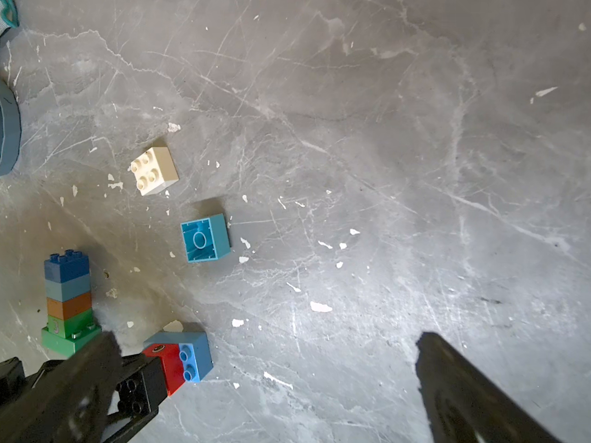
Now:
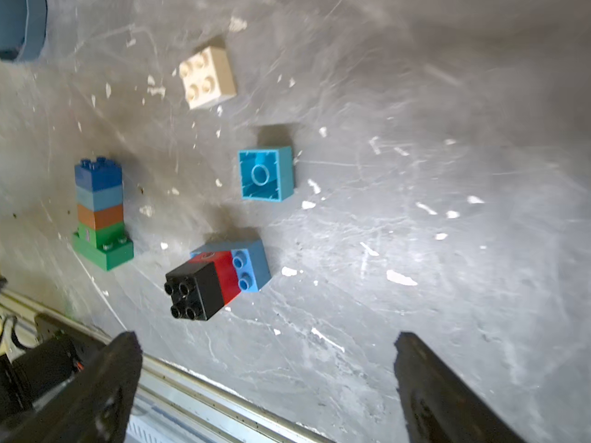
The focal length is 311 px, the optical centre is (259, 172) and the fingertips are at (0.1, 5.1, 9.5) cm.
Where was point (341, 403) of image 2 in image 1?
out of view
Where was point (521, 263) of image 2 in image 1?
[395, 274]
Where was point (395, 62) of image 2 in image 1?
[283, 141]
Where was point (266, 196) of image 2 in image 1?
[206, 257]
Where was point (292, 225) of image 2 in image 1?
[234, 280]
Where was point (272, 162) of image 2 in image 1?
[207, 228]
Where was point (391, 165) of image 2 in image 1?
[295, 215]
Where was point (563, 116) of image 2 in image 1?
[389, 163]
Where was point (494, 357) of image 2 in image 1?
[398, 359]
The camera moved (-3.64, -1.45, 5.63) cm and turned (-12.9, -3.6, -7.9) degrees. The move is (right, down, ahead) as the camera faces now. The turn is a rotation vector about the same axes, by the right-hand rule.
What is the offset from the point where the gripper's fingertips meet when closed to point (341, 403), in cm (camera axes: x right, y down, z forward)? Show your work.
Match in image 1: out of view, so can't triangulate
Estimated depth ~ 23.3 cm
Right of the camera ~ 6.1 cm
Down from the camera ~ 16.2 cm
From the fingertips = (right, down, depth) - fingertips = (6.1, 16.2, 23.3) - (0.1, 5.1, 9.5) = (6.0, 11.1, 13.8) cm
Between the fingers? no
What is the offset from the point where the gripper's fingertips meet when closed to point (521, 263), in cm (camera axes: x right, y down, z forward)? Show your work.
Match in image 1: (395, 274)
Lens distortion: small
Corrected for the turn = (395, 274) rotated by (12.9, 3.6, 7.9) degrees = (401, 221)
Shift in x = 401 - 521 = -120 px
Pixels from centre = 401 - 259 = 142 px
Depth = (focal length * move right - pixels from centre * move ahead) / shift = (311 * (-3.64) - 142 * 5.63) / (-120) = (-1132.04 - 799.46) / (-120) = -1931.5 / (-120) = 16.1 cm
Right of the camera ~ 13.6 cm
Down from the camera ~ 4.4 cm
From the fingertips = (right, down, depth) - fingertips = (13.6, 4.4, 16.1) - (0.1, 5.1, 9.5) = (13.5, -0.7, 6.6) cm
Between the fingers? no
